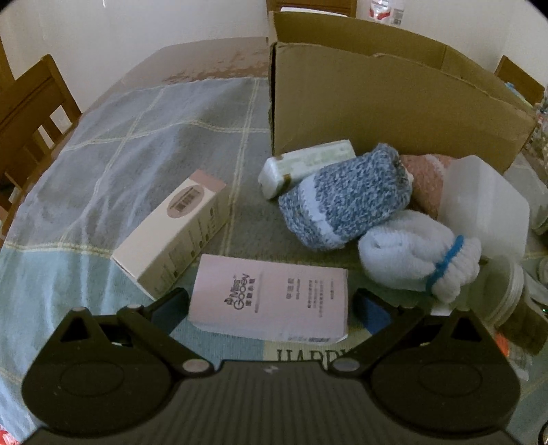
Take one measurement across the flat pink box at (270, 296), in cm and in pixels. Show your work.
Physical span: about 4.0 cm
Endpoints: (266, 340), (274, 262)
Span in pixels = sqrt((274 - 266)^2 + (340 - 262)^2) = 78 px
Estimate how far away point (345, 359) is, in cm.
6.2
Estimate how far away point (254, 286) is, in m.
0.123
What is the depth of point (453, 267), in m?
0.099
